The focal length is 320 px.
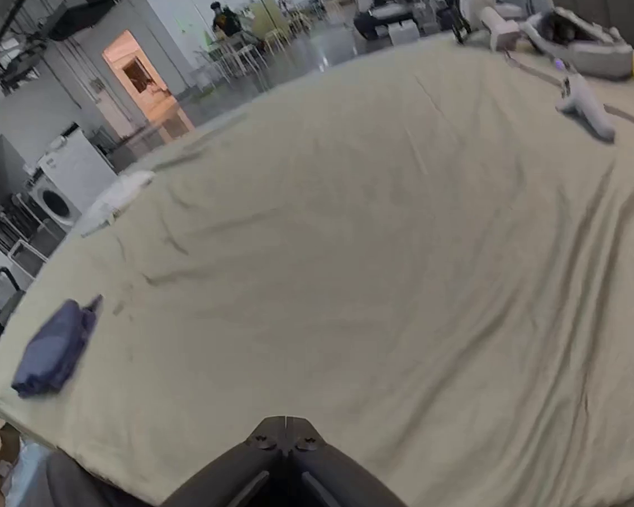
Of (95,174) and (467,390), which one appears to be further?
(95,174)

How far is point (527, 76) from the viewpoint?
0.474 metres

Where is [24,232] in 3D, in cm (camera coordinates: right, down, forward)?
(-649.8, -65.3, 505.9)

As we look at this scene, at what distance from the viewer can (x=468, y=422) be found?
0.594 feet

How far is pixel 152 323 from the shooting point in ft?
1.253

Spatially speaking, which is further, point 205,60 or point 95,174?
point 205,60

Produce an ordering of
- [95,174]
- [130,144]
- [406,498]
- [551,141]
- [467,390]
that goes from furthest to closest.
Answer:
[130,144], [95,174], [551,141], [467,390], [406,498]

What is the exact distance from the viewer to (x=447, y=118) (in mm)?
455

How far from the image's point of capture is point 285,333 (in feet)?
0.963

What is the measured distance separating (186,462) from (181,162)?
0.835 metres

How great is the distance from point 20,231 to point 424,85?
809.9 centimetres

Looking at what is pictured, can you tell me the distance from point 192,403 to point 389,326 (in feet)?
0.666

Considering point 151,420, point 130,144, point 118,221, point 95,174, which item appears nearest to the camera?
point 151,420

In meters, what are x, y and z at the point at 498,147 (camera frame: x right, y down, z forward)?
(0.239, -0.143, 0.364)

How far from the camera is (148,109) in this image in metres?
6.786

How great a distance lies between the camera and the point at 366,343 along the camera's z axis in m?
0.255

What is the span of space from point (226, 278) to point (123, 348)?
183mm

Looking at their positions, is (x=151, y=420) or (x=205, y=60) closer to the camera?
(x=151, y=420)

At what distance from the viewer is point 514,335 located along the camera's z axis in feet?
0.686

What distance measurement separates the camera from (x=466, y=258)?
27.4 cm

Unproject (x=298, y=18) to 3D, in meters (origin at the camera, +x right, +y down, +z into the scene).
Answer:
(-0.285, -5.337, 5.943)

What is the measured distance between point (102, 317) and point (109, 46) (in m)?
8.512

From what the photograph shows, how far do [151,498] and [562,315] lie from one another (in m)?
0.392
